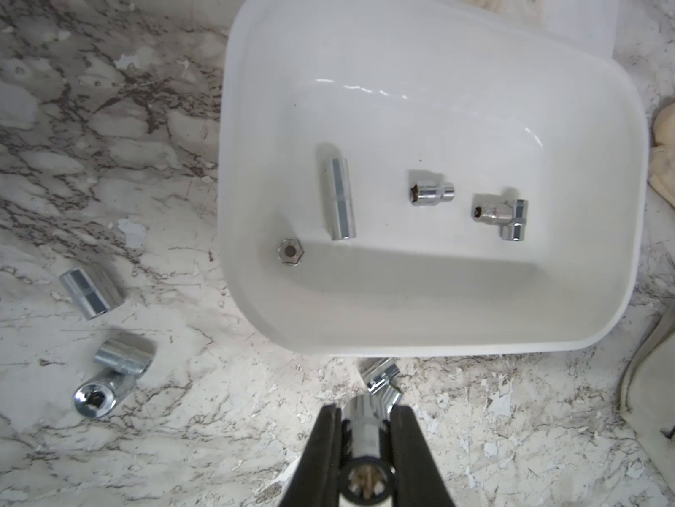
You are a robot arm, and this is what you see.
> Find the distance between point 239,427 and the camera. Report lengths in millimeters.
193
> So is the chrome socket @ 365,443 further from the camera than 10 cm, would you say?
no
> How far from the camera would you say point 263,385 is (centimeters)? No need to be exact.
19
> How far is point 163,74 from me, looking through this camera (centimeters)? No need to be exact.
18
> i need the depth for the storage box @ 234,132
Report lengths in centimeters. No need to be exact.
12
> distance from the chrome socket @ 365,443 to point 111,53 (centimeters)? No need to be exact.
22
